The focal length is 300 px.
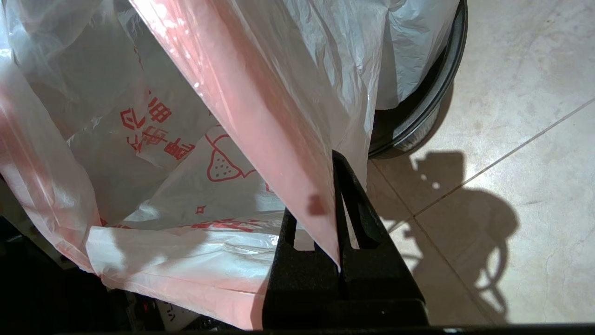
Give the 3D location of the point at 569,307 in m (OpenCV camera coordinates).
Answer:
(0.377, 0.196, 0.415)

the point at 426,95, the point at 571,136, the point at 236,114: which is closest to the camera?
the point at 236,114

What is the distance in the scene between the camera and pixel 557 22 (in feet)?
1.436

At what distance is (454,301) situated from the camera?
0.476m

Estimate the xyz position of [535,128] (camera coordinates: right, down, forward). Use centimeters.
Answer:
(35.2, -5.7, 44.1)

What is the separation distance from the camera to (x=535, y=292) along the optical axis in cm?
43.1

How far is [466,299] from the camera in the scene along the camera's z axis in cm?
46.8

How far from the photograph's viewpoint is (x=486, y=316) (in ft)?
1.493

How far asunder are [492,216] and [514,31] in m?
0.289

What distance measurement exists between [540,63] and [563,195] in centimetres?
19.7

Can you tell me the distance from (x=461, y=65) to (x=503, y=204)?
233 millimetres

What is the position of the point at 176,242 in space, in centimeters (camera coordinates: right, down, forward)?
(-6.6, 4.1, 16.2)

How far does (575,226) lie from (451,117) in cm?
22.7

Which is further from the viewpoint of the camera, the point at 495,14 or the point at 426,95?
the point at 495,14

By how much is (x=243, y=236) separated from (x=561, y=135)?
0.492m

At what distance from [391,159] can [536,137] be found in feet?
0.700

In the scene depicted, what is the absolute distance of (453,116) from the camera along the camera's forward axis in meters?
0.496

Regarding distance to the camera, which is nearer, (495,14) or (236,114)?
(236,114)

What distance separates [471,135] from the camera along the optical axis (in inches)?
18.96

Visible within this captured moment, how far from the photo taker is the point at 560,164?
0.426 metres

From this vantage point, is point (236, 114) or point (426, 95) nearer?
point (236, 114)

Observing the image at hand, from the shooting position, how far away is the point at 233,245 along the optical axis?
15.8 cm

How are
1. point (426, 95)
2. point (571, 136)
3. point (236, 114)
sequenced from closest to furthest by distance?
point (236, 114), point (426, 95), point (571, 136)
